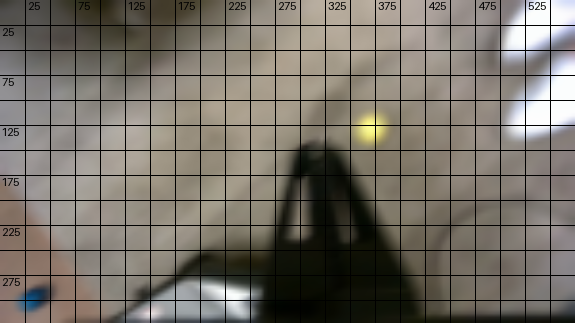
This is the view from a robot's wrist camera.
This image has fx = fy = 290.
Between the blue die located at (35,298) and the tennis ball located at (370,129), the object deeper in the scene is the blue die.
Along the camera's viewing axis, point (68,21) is 761 millimetres out.
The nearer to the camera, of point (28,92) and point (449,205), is point (449,205).
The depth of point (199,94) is 724 millimetres.
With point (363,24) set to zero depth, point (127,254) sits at 164 millimetres.
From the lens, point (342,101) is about 667 millimetres away.
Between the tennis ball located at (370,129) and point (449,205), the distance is 251 millimetres.
